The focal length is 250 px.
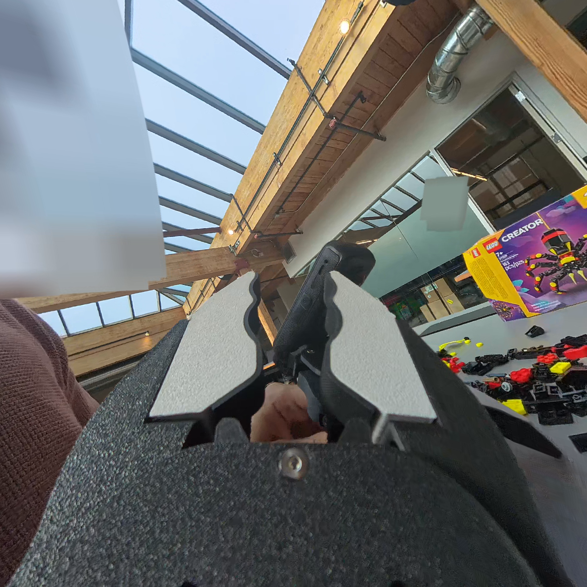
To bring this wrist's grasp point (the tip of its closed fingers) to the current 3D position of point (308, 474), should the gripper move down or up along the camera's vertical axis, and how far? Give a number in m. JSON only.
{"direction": "down", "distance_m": 0.046}

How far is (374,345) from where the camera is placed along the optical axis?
0.270 ft

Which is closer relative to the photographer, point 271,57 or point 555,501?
point 555,501

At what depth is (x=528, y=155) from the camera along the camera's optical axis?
286.9cm

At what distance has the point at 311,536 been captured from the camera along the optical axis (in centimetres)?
4.1

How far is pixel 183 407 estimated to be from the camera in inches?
2.48

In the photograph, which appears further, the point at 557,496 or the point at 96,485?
the point at 557,496

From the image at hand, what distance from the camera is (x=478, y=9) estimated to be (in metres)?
2.139

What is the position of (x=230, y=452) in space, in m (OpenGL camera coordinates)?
(-0.013, -0.033, -0.051)

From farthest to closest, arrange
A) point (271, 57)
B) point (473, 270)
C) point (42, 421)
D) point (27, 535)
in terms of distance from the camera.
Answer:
point (271, 57) → point (473, 270) → point (42, 421) → point (27, 535)

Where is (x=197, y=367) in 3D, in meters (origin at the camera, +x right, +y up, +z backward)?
(-0.029, -0.022, -0.073)

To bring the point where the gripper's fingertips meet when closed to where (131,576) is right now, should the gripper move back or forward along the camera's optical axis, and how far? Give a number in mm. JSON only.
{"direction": "back", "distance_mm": 107}

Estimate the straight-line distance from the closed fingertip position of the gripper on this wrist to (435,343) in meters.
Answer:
0.477

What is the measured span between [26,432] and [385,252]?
4663mm

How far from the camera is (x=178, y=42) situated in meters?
3.132

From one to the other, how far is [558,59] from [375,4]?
68.07 inches

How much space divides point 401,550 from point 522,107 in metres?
4.360

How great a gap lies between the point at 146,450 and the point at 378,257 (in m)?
4.776

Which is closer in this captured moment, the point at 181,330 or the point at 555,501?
the point at 181,330

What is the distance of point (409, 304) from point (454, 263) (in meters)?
1.139

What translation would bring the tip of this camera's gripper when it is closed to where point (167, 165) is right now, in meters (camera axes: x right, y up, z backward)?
(-2.342, 2.372, -4.443)

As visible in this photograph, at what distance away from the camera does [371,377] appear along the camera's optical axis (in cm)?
7.2

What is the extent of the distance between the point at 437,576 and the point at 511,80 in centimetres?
436.6

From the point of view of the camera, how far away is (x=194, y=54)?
3252mm

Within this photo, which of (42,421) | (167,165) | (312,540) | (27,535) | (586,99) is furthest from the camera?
(167,165)

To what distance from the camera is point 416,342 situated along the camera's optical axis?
0.275 feet

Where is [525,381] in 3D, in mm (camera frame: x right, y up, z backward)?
(210, -80, -222)
